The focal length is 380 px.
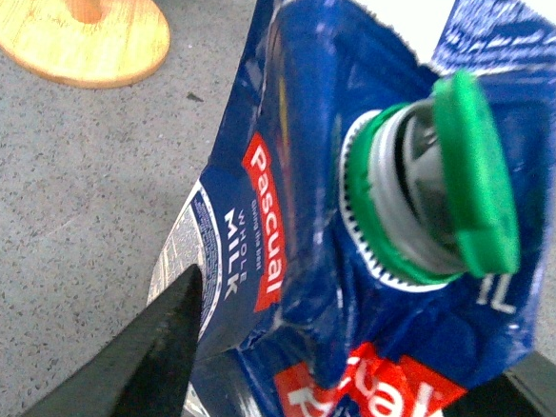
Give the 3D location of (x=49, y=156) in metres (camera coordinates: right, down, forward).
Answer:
(-0.144, -0.033, 0.235)

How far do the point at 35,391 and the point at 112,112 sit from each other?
7.20 inches

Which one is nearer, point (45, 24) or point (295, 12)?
point (295, 12)

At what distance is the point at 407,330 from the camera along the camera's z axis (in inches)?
2.56

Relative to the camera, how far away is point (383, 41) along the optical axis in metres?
0.06

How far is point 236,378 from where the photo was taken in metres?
0.08

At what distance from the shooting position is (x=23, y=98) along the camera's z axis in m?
0.25

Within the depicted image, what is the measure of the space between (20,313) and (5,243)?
0.04m

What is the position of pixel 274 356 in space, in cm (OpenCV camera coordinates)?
(-0.1, 2.7, 7.0)

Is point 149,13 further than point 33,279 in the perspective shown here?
Yes

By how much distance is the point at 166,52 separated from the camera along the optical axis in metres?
0.31

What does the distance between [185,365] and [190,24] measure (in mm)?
347

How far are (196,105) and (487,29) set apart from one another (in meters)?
0.26

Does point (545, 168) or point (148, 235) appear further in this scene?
point (148, 235)

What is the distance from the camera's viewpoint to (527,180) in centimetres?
6.3

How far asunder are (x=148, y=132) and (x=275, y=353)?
23.9 cm

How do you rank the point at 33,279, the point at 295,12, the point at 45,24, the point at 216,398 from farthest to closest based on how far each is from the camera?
the point at 45,24, the point at 33,279, the point at 216,398, the point at 295,12

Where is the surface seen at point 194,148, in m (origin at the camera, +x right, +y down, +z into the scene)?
(-0.062, -0.044, 0.283)

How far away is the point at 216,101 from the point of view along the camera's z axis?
317 mm

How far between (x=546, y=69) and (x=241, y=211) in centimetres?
7.8

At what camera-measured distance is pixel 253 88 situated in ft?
0.31

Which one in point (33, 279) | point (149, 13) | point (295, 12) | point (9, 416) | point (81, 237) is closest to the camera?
point (295, 12)

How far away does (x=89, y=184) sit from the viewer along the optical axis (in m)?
0.24
